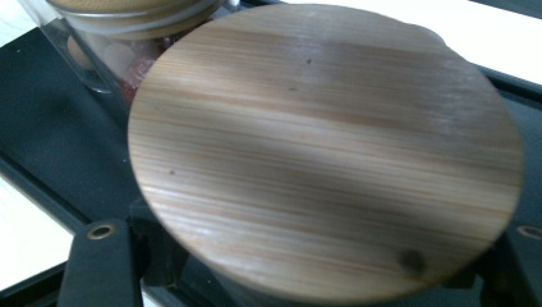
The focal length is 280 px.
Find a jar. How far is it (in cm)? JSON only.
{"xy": [326, 154], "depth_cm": 4.3}
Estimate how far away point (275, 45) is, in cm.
5.6
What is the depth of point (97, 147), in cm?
15.3
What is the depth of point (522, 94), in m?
0.17
